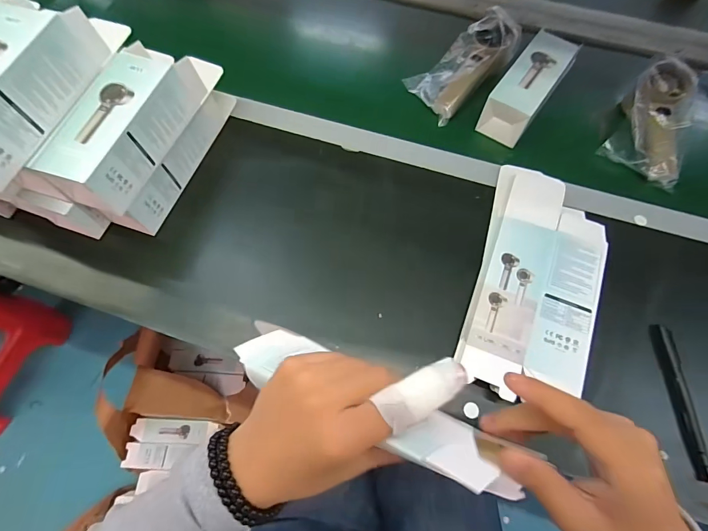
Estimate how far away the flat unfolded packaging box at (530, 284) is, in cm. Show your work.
Endpoints: (560, 181), (507, 401)
True size ≈ 25.1 cm
Size in pixels = sqrt((560 - 507)^2 + (401 - 181)^2) = 226 px
Focal length ≈ 370 px
Distance = focal length * true size / size in pixels = 370 * 25.1 / 226 = 41.1 cm
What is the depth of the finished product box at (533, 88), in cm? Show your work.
Endpoints: (560, 37), (489, 138)
True size ≈ 17.3 cm
Size in pixels = sqrt((560 - 489)^2 + (138 - 37)^2) = 123 px
Distance = focal length * true size / size in pixels = 370 * 17.3 / 123 = 52.0 cm
